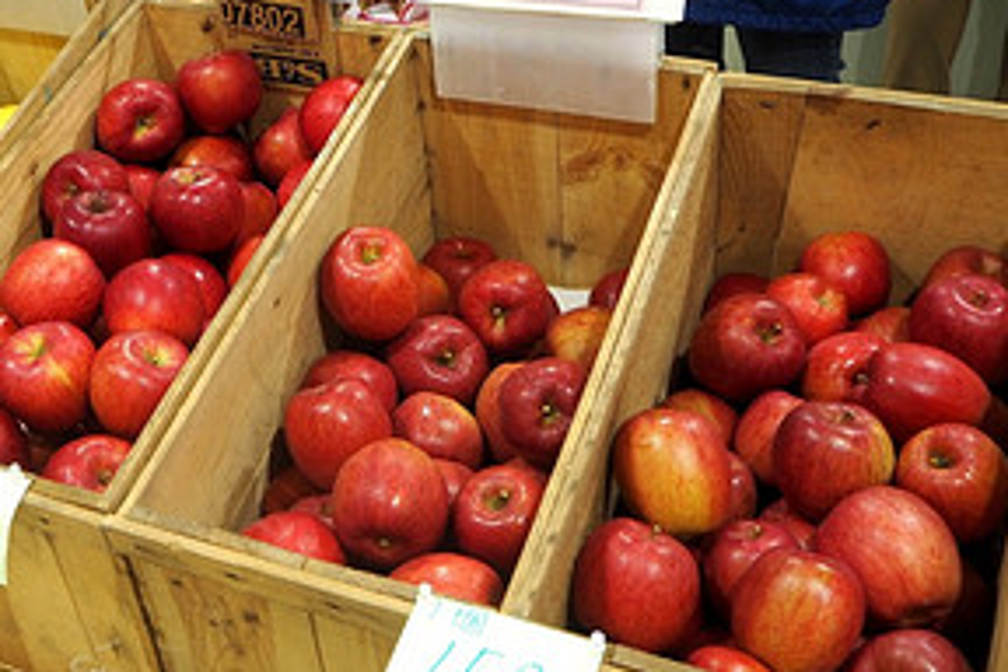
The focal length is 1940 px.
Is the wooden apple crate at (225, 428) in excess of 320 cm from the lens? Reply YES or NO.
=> NO
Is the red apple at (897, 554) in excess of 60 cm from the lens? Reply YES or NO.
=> YES
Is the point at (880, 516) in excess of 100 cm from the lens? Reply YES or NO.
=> YES
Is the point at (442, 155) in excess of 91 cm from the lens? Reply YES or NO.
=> YES
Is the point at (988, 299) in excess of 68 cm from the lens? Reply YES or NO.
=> YES
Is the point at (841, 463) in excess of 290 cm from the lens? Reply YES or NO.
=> NO
